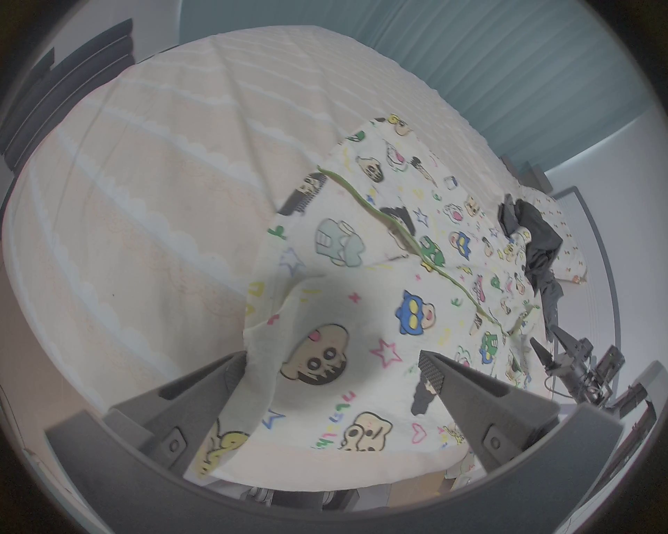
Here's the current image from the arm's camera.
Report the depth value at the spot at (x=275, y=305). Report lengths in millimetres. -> ~115 millimeters.
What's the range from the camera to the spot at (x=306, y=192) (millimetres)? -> ~150 millimeters.
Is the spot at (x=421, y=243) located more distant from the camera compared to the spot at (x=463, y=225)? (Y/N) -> N.
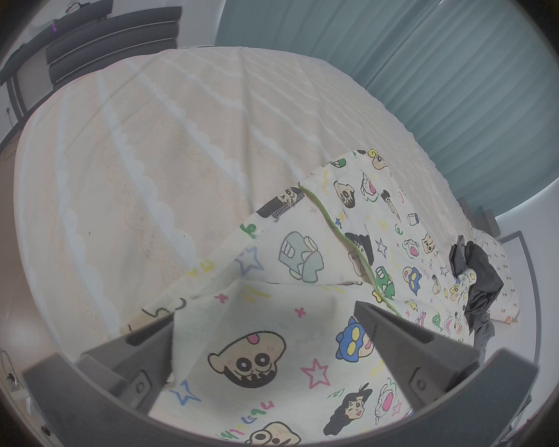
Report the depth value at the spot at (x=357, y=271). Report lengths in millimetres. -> ~160 millimeters.
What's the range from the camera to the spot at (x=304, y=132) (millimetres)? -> ~232 millimeters.
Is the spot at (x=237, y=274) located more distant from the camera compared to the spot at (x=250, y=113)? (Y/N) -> N.
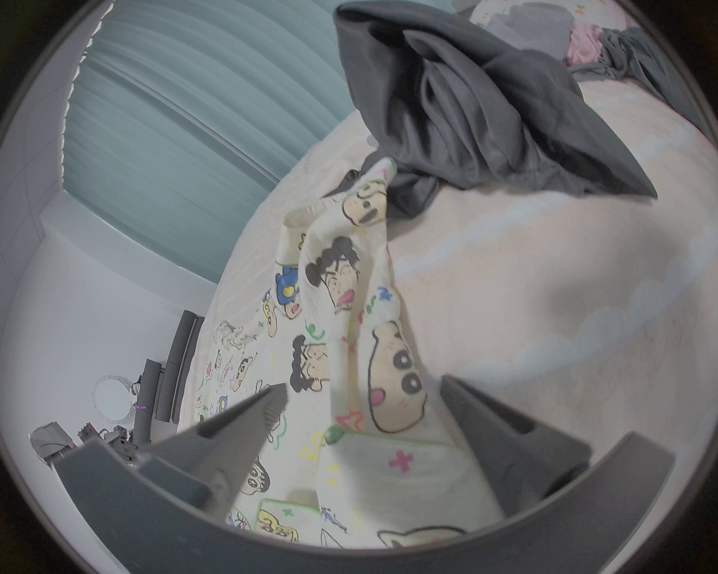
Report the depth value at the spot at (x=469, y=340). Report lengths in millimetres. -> ~81 millimeters.
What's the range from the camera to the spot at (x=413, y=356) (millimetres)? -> ~94 millimeters.
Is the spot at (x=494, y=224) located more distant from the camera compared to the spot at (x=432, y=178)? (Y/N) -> N.
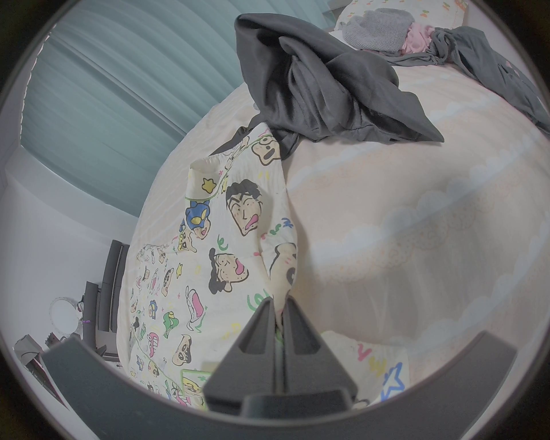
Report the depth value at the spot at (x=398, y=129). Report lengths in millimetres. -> ~89 millimeters.
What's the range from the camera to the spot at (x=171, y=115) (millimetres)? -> ~921 millimeters.
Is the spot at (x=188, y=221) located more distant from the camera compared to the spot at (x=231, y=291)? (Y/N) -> Y.
